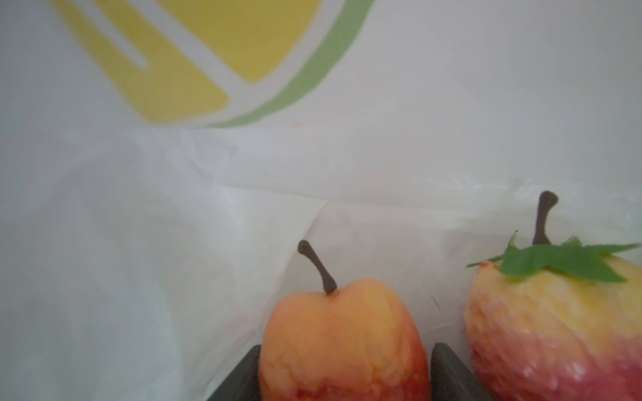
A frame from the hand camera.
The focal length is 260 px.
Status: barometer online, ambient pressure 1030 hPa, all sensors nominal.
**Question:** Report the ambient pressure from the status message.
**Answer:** 1030 hPa

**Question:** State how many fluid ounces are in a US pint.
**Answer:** There are 16 US fluid ounces in a US pint.

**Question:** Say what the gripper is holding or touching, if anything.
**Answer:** The gripper appears to be holding an orange artificial fruit with a brown stem.

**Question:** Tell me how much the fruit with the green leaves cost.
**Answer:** Can't tell from the photo.

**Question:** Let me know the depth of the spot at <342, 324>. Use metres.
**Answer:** 0.077 m

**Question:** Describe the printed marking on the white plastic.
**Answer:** Yellow segments with a green curved edge

